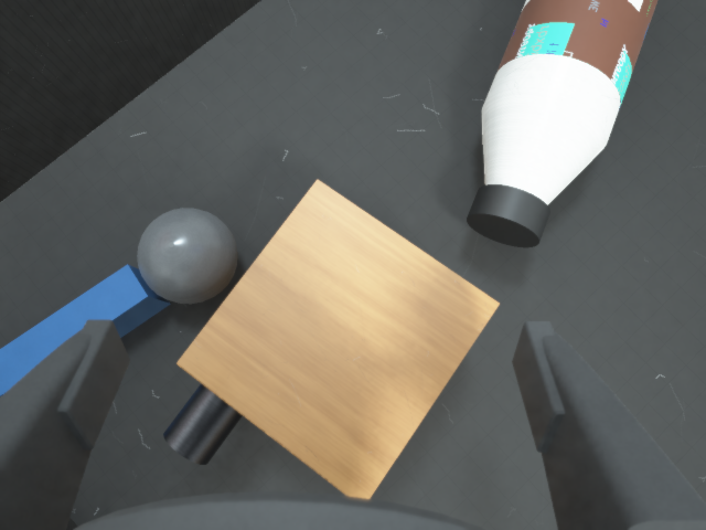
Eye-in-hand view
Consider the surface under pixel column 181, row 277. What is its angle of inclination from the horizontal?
39 degrees
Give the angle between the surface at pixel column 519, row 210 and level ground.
3 degrees
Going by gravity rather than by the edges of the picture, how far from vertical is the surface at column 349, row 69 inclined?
90 degrees
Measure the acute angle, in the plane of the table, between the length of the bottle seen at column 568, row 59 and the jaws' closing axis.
67 degrees
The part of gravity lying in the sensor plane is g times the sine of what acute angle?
11 degrees
